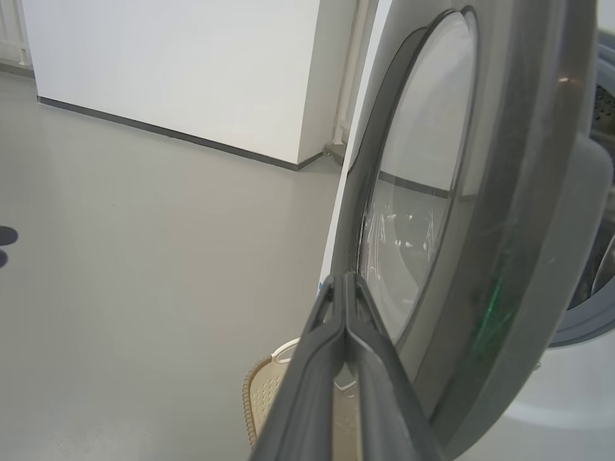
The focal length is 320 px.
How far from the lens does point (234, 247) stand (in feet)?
3.087

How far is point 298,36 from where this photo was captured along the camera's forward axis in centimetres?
129.9

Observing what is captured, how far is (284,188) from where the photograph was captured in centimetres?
139.2

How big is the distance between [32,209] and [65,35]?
117.5cm

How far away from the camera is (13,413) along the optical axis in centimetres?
47.8

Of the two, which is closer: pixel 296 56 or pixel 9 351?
pixel 9 351

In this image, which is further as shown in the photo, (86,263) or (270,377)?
(86,263)

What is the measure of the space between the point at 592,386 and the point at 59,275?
36.92 inches

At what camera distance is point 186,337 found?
2.124 ft

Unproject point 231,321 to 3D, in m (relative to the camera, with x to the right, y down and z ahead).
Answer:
(-0.162, 0.198, 0.697)

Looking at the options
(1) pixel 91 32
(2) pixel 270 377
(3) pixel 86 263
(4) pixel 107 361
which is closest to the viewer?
(2) pixel 270 377

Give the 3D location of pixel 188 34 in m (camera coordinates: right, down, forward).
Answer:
(-0.531, -0.876, 1.426)

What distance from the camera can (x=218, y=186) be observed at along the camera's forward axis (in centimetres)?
129.9

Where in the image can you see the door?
[514,223]

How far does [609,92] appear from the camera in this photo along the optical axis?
0.685 feet

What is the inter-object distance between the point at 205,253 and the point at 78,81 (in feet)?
4.651

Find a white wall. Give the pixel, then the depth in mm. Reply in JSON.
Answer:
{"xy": [180, 64], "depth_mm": 1487}

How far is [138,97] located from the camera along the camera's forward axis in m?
1.619

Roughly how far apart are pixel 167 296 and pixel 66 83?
1.584 m
